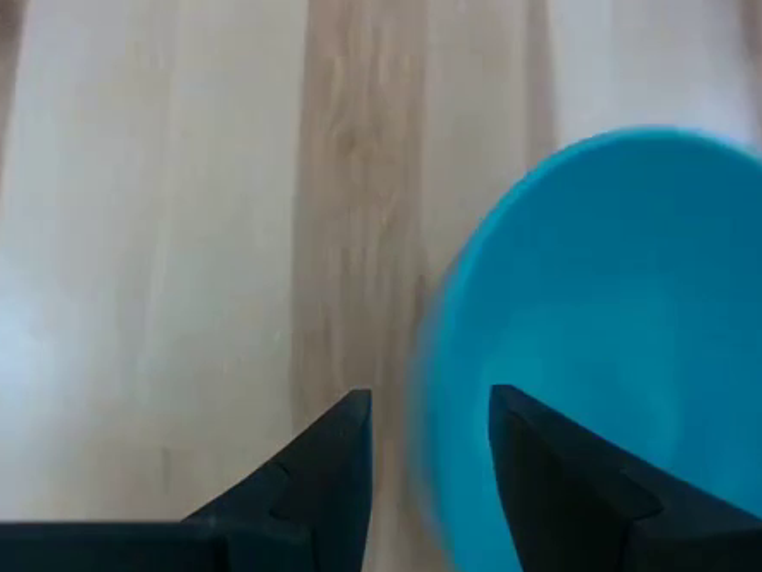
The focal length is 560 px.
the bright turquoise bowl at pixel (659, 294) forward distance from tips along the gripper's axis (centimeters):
8.8
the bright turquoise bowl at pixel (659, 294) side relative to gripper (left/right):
right
